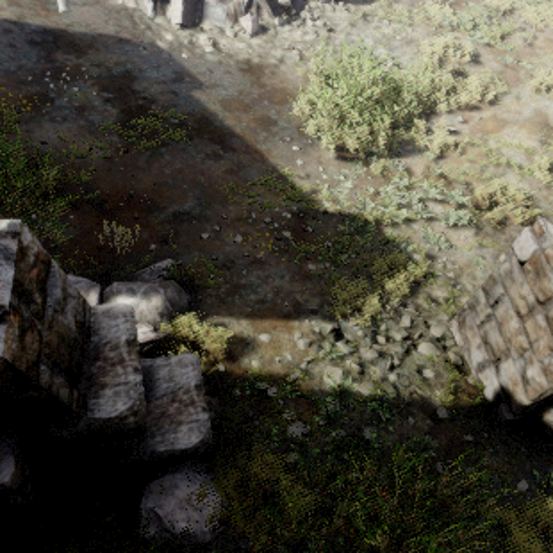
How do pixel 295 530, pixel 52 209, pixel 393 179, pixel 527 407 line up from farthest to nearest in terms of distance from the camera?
pixel 393 179 → pixel 52 209 → pixel 527 407 → pixel 295 530

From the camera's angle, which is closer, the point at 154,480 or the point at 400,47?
the point at 154,480

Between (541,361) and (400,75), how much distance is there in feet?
19.5

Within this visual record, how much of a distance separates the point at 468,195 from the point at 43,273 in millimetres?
6173

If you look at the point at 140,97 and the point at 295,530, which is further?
the point at 140,97

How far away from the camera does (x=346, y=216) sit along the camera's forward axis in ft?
24.6

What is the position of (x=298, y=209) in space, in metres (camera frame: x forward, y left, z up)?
(7.50, -0.33, 0.87)

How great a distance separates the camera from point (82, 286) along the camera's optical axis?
18.8 feet

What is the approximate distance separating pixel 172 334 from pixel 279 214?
2.31 metres

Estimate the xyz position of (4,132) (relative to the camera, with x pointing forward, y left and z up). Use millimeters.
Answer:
(7551, 3211, 1743)

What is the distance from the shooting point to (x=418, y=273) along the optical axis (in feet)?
22.6

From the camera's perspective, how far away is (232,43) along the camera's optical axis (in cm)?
981

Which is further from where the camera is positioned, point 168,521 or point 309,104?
point 309,104

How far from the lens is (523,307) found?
4.97 metres

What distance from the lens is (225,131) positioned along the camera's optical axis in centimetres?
828

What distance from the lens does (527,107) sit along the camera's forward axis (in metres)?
9.02

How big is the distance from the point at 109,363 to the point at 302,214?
3977mm

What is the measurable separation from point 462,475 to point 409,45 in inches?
337

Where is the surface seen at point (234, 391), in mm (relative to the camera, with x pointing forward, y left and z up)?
(5430, 352, -1066)

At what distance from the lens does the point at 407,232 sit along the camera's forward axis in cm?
747

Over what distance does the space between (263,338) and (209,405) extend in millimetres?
1124

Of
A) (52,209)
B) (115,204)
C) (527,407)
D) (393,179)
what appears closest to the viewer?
(527,407)

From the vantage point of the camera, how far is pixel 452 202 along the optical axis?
7843 mm
